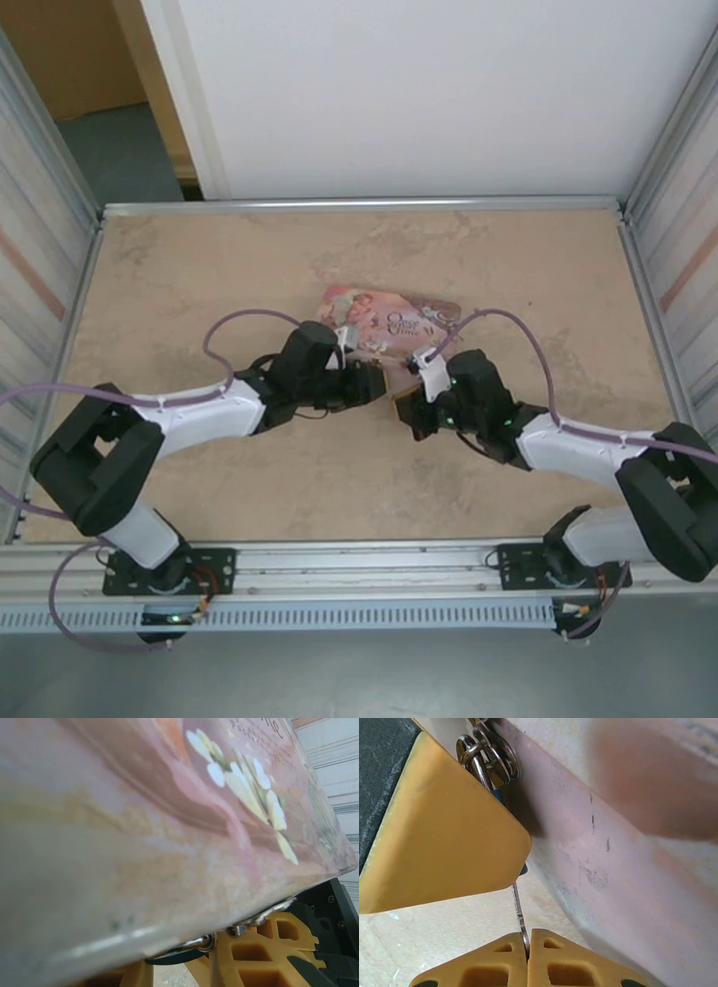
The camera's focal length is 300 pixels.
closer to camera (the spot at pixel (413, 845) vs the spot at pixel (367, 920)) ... the spot at pixel (413, 845)
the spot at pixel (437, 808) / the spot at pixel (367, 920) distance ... 196 millimeters
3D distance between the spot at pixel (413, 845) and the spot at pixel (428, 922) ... 154 millimeters
